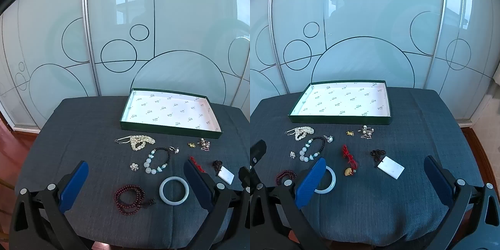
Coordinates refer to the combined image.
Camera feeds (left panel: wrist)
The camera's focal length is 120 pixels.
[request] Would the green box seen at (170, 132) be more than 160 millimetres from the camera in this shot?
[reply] yes
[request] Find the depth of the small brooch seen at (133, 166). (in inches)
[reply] about 10.7 inches
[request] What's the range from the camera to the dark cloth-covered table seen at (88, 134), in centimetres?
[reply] about 36.8 centimetres
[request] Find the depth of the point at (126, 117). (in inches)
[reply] about 16.0 inches
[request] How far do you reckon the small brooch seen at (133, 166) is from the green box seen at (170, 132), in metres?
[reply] about 0.150 metres
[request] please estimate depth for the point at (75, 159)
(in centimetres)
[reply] about 30.6 centimetres
